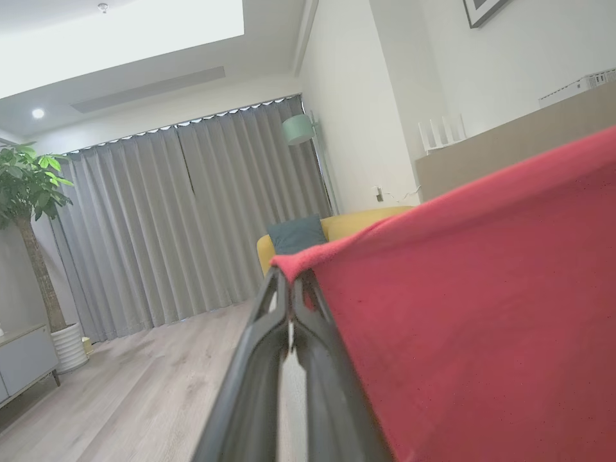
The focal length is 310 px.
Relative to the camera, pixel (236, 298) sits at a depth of 3.44 m.
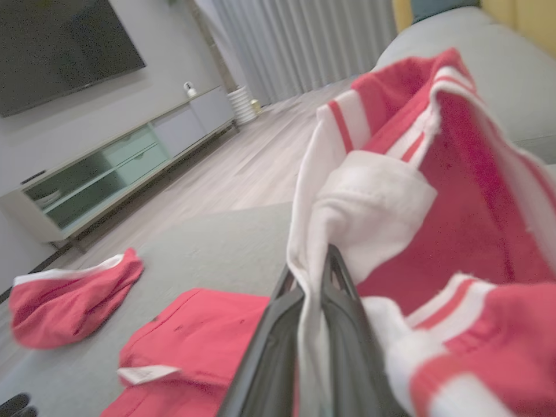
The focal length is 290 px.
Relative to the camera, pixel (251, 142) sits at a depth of 2.59 m.
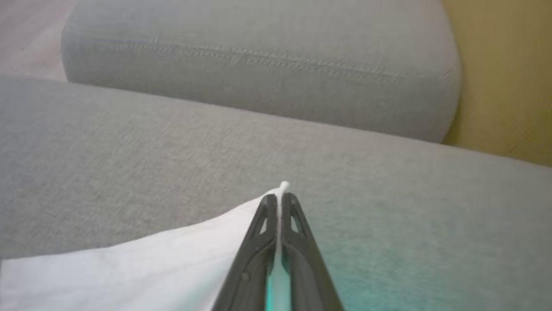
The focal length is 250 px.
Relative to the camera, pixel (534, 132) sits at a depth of 0.25 m.
